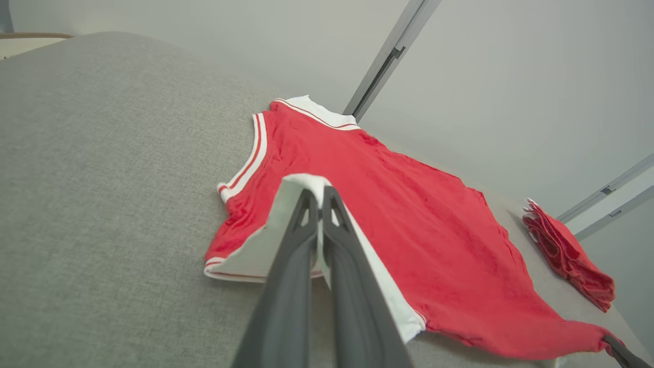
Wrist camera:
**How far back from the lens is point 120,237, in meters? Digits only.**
0.168

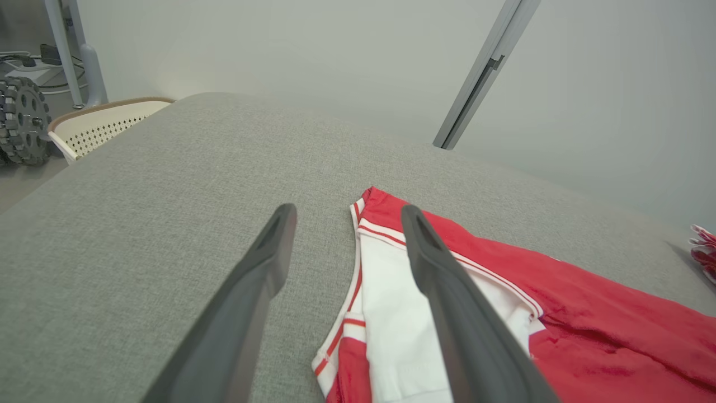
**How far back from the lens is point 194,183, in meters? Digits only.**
0.261

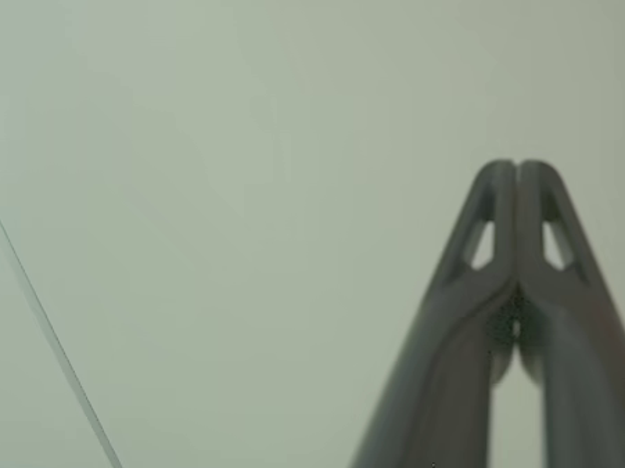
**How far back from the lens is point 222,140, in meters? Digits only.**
0.945

